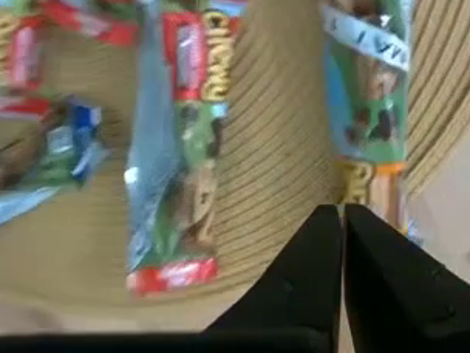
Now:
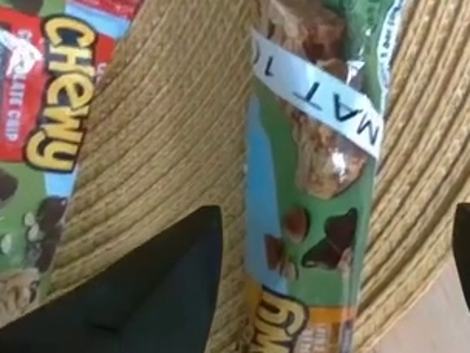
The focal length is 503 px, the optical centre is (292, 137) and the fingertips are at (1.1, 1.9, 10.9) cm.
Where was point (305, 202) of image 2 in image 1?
[366, 104]
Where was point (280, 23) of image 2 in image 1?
out of view
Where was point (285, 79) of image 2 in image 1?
[344, 31]
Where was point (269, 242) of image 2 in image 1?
[347, 130]
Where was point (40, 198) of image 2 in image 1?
[212, 119]
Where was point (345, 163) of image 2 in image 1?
[386, 77]
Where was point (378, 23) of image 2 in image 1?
out of view
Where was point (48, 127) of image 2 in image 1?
[211, 77]
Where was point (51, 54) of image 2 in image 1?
[208, 35]
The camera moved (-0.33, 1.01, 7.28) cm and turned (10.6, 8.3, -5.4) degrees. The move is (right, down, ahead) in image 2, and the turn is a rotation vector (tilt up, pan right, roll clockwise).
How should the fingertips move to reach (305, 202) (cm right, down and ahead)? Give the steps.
Match in image 1: (366, 104)
Lens distortion: small
Without the rotation = (366, 104) rotated by (-10.6, -8.3, 5.4) degrees = (291, 201)
Parallax in x = 291 − 305 = -14 px
Pixels from centre = 291 − 292 = -1 px
Depth = (focal length × move right − pixels from centre × move ahead) / parallax = (503 × (-0.33) − (-1) × 7.28) / (-14) = (-165.99 − (-7.28)) / (-14) = -158.71 / (-14) = 11.3 cm
Right of the camera = (x − centre x) × depth / focal length = (305 − 292) × 11.3 / 503 = 0.3 cm
Down from the camera = (y − centre y) × depth / focal length = (202 − 137) × 11.3 / 503 = 1.5 cm
Offset = (right, down, depth) − fingertips = (0.3, 1.5, 11.3) − (1.1, 1.9, 10.9) = (-0.8, -0.4, 0.4) cm
Between the fingers? maybe
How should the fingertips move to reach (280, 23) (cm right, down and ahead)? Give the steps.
Match in image 1: out of view, so can't triangulate
Estimated depth ≈ 10.3 cm
Right of the camera = (x − centre x) × depth / focal length = (280 − 292) × 10.3 / 503 = -0.2 cm
Down from the camera = (y − centre y) × depth / focal length = (23 − 137) × 10.3 / 503 = -2.3 cm
Offset = (right, down, depth) − fingertips = (-0.2, -2.3, 10.3) − (1.1, 1.9, 10.9) = (-1.3, -4.2, -0.6) cm
Between the fingers? no
